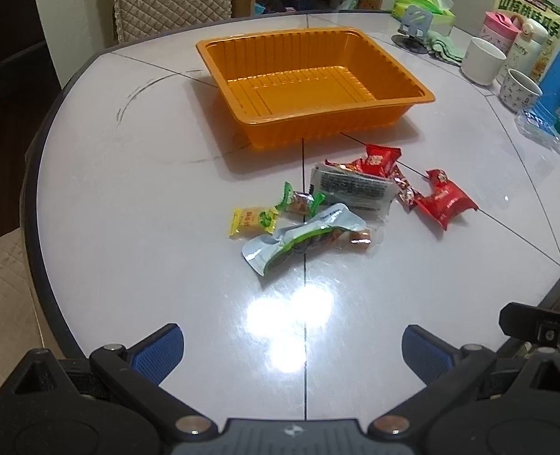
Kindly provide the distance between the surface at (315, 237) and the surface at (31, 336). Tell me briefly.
~638 mm
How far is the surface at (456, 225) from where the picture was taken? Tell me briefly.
Roughly 373 mm from the viewpoint.
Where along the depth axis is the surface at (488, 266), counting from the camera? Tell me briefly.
345 mm, roughly.
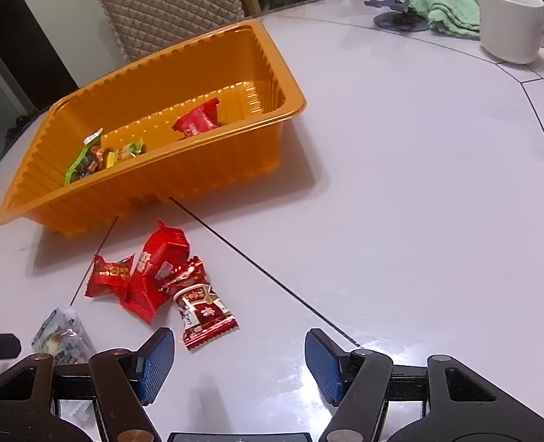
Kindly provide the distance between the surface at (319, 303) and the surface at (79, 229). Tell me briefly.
~234 mm
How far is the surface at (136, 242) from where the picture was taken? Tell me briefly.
Roughly 280 mm from the viewpoint.
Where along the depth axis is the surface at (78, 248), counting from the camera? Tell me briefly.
294 mm, roughly.
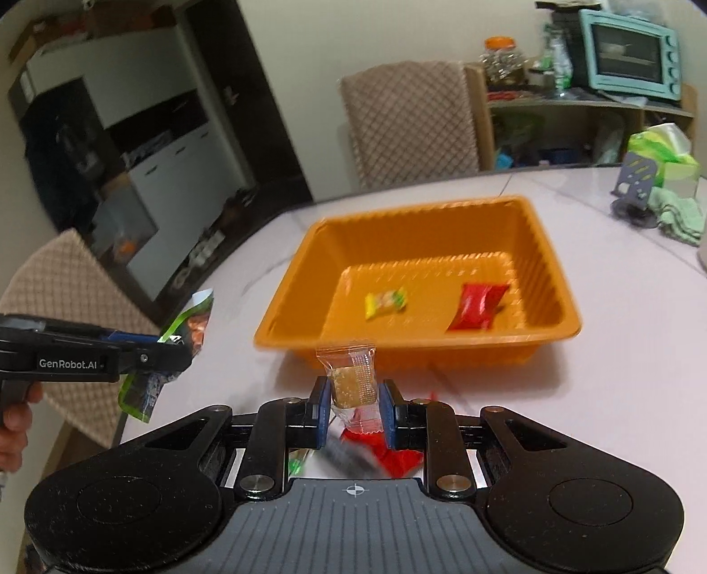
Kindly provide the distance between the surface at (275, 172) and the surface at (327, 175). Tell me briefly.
~1823 mm
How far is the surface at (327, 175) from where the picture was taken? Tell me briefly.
Roughly 1487 mm from the viewpoint.
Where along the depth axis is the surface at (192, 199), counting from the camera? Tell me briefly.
2425 mm, roughly.
